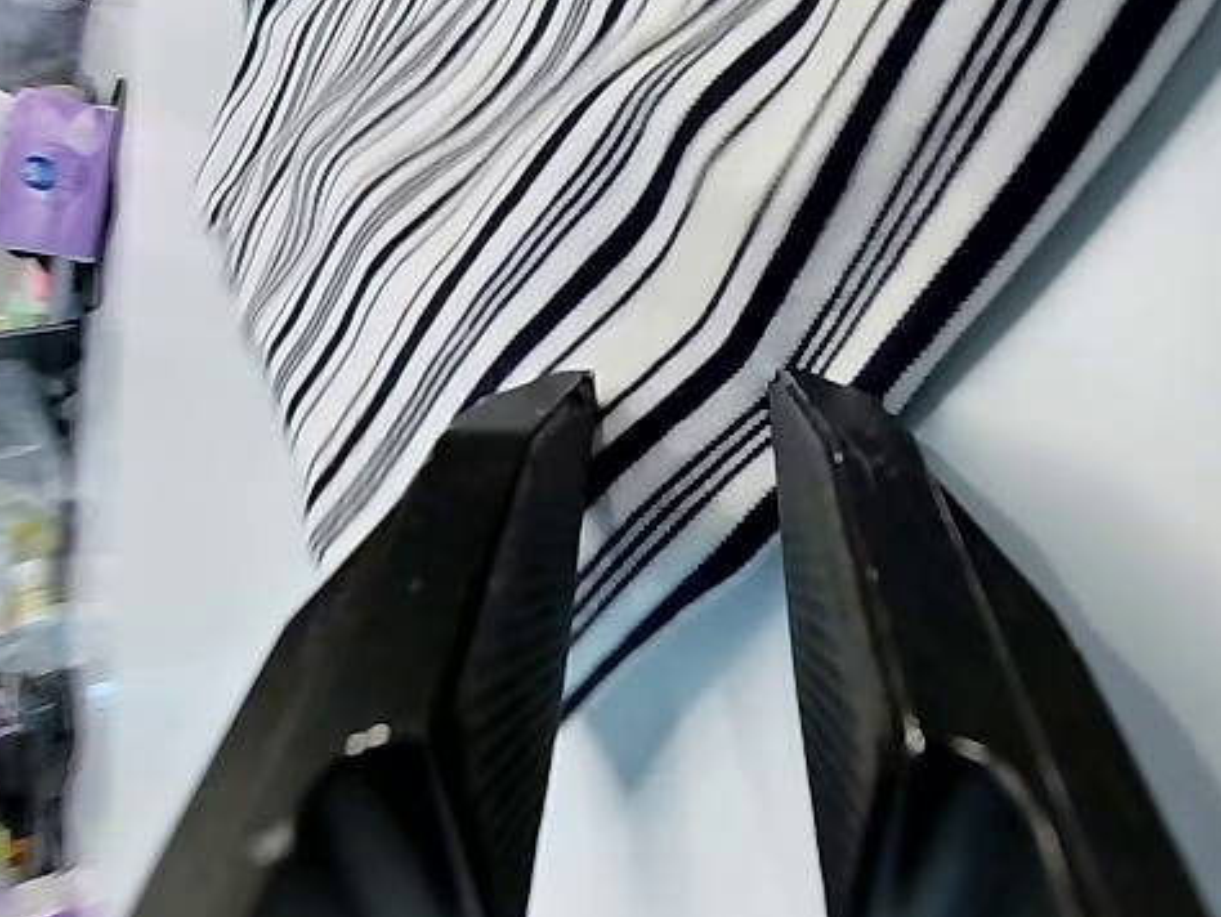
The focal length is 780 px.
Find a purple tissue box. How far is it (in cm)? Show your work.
Position in the image: (63, 137)
Opposite edges: (44, 253), (69, 90)
Apparent size = √((69 - 44)² + (253 - 90)²) = 165 px
Actual size ≈ 12.4 cm
Distance = focal length · actual size / apparent size = 780 · 12.4 / 165 = 58.6 cm
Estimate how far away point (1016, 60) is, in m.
0.08
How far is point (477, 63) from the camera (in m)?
0.17
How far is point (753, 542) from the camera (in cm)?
9.7
